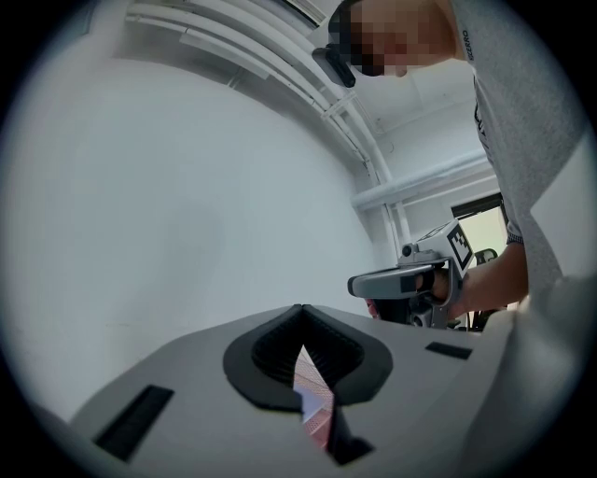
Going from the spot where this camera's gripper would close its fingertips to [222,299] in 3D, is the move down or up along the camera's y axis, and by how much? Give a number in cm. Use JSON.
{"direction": "down", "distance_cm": 20.1}

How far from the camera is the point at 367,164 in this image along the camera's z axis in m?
1.875

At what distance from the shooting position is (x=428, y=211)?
1.437 m

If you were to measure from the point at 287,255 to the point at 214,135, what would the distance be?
820 millimetres

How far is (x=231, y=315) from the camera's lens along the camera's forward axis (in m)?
0.500

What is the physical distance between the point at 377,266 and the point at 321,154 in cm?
163.3

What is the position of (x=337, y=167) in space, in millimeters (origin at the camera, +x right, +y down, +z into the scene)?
(494, -868, 1670)

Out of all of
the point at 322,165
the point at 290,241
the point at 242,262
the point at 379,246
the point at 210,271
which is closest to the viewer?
the point at 210,271

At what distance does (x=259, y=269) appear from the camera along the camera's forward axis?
0.652m

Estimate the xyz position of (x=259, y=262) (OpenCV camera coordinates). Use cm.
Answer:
(-18.8, 13.4, 66.3)

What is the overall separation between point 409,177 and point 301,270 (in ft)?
5.240

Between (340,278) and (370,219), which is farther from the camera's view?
(370,219)

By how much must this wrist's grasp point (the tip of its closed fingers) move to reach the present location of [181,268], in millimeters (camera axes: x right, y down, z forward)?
(-428, 66, 304)

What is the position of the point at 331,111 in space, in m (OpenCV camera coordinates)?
(0.352, -1.322, 1.198)

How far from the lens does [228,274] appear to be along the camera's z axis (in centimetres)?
53.9

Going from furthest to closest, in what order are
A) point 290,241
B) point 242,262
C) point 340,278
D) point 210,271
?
point 340,278
point 290,241
point 242,262
point 210,271

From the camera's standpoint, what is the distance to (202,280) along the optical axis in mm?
459

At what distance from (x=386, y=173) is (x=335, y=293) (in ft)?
5.043

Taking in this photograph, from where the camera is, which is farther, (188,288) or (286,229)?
(286,229)

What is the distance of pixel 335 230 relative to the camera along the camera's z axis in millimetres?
1252

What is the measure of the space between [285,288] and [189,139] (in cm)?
94.0

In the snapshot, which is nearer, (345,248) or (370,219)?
(345,248)

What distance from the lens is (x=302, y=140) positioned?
1282 mm

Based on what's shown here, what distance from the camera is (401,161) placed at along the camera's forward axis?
1661mm

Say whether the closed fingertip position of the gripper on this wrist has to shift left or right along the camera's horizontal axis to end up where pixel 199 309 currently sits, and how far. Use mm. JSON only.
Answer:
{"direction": "left", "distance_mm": 371}

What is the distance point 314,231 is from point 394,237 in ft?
4.062

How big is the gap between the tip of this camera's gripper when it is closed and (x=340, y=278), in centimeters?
111.9
